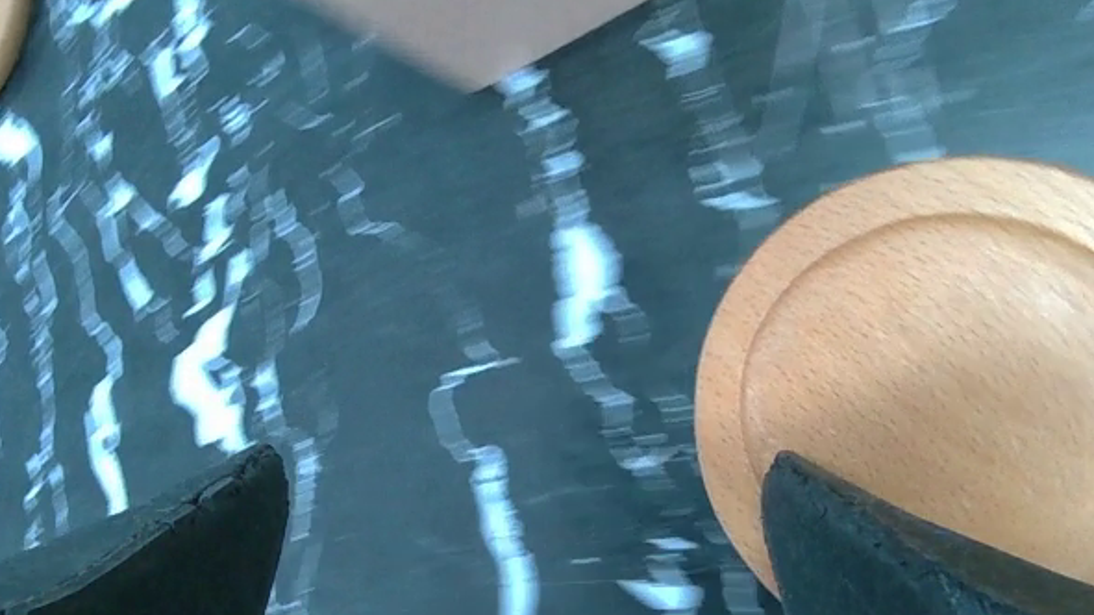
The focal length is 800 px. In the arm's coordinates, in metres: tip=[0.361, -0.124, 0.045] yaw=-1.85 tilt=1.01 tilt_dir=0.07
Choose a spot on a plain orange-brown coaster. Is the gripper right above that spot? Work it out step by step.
Plain orange-brown coaster: pixel (987, 367)
Spot straight below the gripper: (592, 458)
Offset right in the image ≈ 0.077 m
Offset up in the image ≈ 0.018 m
Image right, in the arm's axes = (cos(yaw), sin(yaw)) = (cos(-1.85), sin(-1.85)) = (-0.276, -0.961)
Image up, in the arm's axes = (-sin(yaw), cos(yaw)) = (0.961, -0.276)
Move = offset right × image right + offset up × image up = 0.077 × (-0.276, -0.961) + 0.018 × (0.961, -0.276) = (-0.004, -0.079) m
Target = tip + move = (0.361, -0.124) + (-0.004, -0.079) = (0.357, -0.203) m
Distance to move = √((-0.004)² + (-0.079)²) = 0.079 m
Lined up (within 0.02 m)? 0.079 ≥ 0.02, so no
